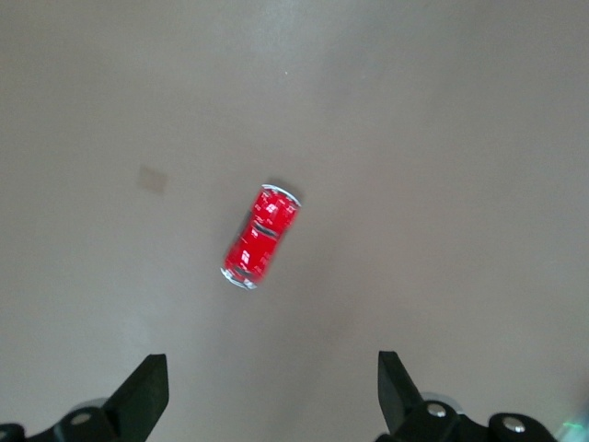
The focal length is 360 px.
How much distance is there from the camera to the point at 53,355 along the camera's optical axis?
1.360 feet

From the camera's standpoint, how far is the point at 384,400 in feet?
0.453

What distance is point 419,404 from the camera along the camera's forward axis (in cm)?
10.9

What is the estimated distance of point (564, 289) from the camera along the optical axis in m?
0.441

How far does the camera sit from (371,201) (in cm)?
39.5

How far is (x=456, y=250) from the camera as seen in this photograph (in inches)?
16.44

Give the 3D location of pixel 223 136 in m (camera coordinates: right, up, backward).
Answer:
(-0.076, 0.091, -0.367)

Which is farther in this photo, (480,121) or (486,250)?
(486,250)

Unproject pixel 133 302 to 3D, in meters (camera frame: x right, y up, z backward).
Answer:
(-0.187, -0.088, -0.405)

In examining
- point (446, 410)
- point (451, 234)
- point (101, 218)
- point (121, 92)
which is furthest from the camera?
point (451, 234)

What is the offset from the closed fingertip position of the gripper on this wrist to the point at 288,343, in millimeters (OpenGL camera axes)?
(0, -81, -268)

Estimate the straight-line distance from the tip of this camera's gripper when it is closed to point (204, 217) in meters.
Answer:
0.251

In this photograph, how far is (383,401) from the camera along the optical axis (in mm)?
140

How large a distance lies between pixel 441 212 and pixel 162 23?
0.348 meters

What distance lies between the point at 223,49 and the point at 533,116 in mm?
335

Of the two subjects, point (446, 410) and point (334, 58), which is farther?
point (334, 58)

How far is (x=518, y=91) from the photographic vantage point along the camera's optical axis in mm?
376

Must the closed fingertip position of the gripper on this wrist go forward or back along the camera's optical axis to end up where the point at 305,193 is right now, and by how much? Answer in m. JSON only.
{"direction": "forward", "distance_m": 0.224}

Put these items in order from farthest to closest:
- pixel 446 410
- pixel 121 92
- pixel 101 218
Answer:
1. pixel 101 218
2. pixel 121 92
3. pixel 446 410

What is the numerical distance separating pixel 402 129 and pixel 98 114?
12.26 inches

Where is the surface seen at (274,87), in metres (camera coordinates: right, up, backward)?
(-0.023, 0.138, -0.358)

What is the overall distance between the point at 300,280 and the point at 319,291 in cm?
2.7

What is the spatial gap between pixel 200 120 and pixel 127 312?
23.3 centimetres

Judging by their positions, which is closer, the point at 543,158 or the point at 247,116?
the point at 247,116

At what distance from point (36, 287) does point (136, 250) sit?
0.395 feet

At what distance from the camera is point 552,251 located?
0.427 meters

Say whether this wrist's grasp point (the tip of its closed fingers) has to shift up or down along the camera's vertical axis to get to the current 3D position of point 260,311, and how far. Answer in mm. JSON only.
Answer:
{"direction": "down", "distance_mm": 40}
